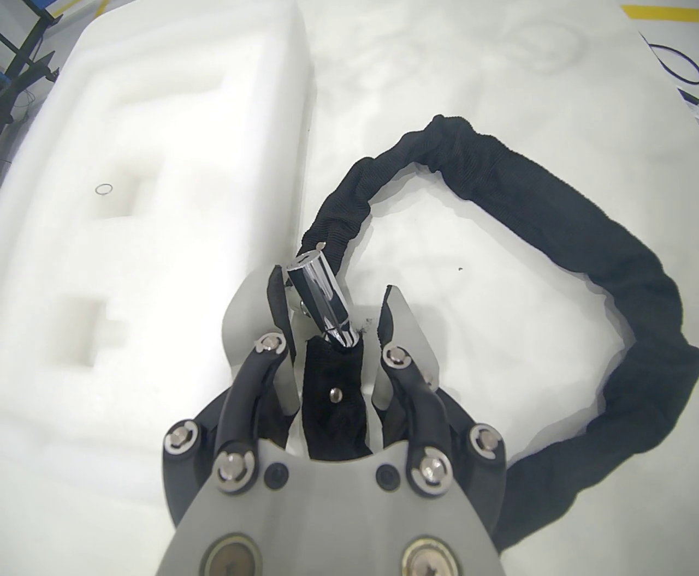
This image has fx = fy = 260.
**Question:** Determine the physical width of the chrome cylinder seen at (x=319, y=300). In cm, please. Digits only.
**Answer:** 1.8

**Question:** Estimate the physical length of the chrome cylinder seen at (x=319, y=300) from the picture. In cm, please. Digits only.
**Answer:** 4.5

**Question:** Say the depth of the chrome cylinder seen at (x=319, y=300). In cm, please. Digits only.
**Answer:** 11.7

